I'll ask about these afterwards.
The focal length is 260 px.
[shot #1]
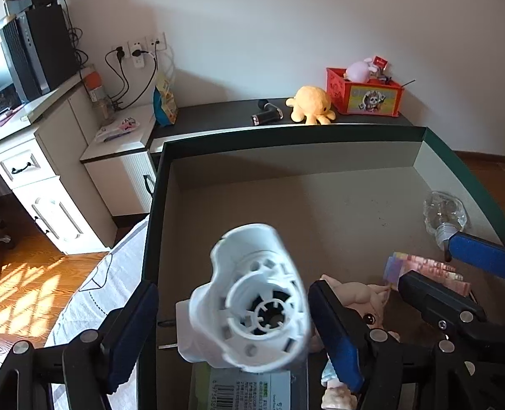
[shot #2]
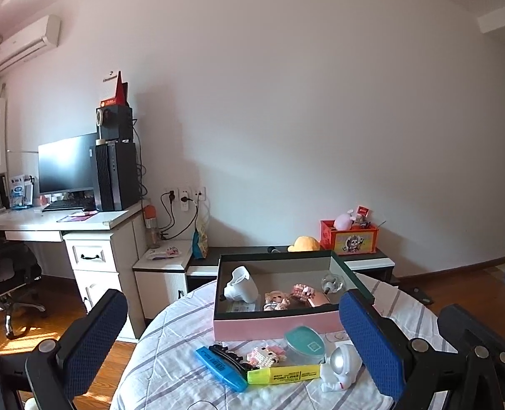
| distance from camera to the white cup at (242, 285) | 40.5 cm |
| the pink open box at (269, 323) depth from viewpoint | 36.7 cm |
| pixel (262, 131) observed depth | 147.4 cm |
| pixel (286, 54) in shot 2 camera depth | 139.1 cm |
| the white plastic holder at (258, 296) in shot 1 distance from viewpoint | 9.2 cm |
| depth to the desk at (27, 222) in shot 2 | 104.0 cm |
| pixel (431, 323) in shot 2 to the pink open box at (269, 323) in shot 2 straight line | 31.2 cm |
